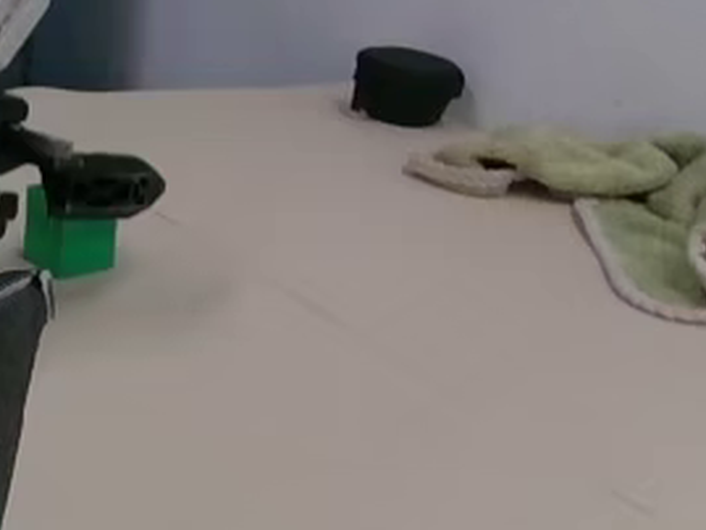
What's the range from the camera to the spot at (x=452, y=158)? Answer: 0.753 m
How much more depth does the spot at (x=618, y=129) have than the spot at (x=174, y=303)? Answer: 0.386 m
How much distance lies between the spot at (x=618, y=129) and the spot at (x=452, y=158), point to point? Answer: 0.183 m
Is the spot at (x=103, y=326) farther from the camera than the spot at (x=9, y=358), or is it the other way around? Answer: The spot at (x=103, y=326)
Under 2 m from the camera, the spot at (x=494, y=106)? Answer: Yes
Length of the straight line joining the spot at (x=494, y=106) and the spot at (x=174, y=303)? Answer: 0.539 m
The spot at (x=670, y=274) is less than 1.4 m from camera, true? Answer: Yes
